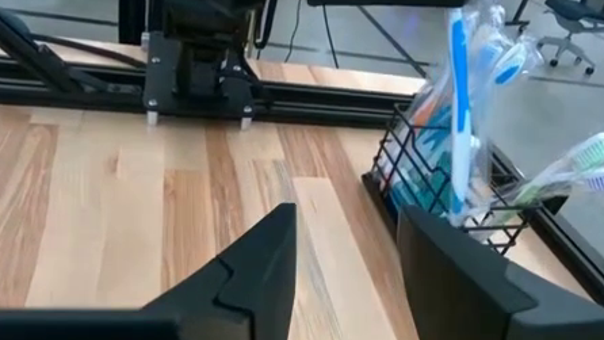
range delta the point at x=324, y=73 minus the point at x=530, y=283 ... 63.1cm.
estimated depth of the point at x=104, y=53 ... 57.8cm.
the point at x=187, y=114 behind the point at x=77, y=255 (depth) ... 16.1cm.
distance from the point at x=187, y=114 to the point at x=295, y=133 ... 13.2cm.
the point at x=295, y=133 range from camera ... 54.5cm.
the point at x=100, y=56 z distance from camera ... 57.5cm.
